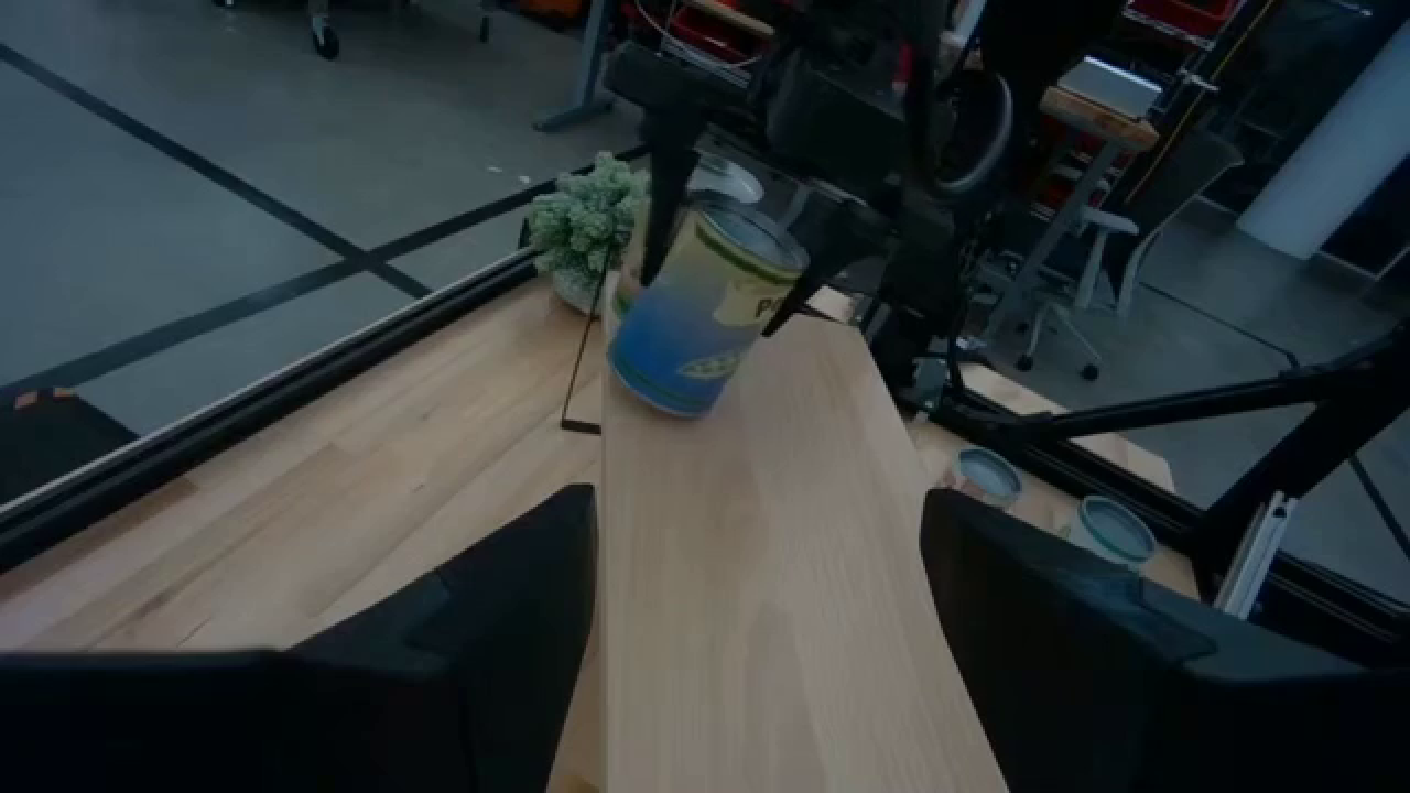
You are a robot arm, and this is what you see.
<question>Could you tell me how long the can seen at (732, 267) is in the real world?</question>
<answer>Estimated 112mm.</answer>
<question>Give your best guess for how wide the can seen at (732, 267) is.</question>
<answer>Just about 60mm.</answer>
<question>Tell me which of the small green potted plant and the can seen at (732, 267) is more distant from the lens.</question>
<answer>That would be the small green potted plant.</answer>
